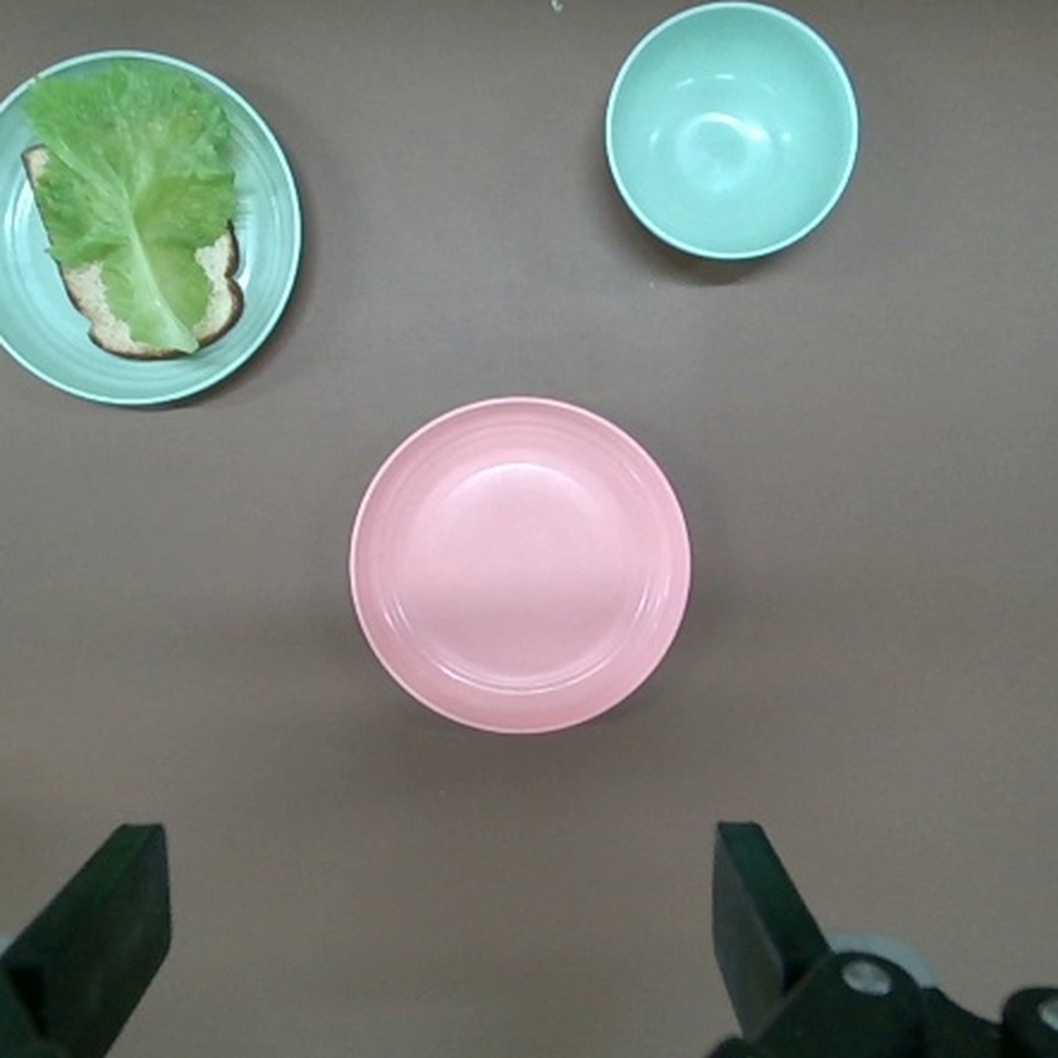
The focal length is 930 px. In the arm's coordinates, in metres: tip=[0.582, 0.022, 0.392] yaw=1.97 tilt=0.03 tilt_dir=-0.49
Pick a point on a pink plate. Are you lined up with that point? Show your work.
Pink plate: at (519, 543)
Spot straight below the gripper: (499, 529)
Offset right in the picture ~ 0.012 m
Offset up in the picture ~ -0.010 m
Picture right, in the arm's axes = (cos(yaw), sin(yaw)) = (cos(1.97), sin(1.97)) = (-0.389, 0.921)
Picture up, in the arm's axes = (-sin(yaw), cos(yaw)) = (-0.921, -0.389)
Move = offset right * picture right + offset up * picture up = 0.012 * (-0.389, 0.921) + (-0.010) * (-0.921, -0.389) = (0.005, 0.015) m
Target = tip + move = (0.582, 0.022) + (0.005, 0.015) = (0.587, 0.037) m
Distance to move = sqrt(0.005**2 + 0.015**2) = 0.016 m
Lined up (within 0.02 m)? 0.016 < 0.02, so yes
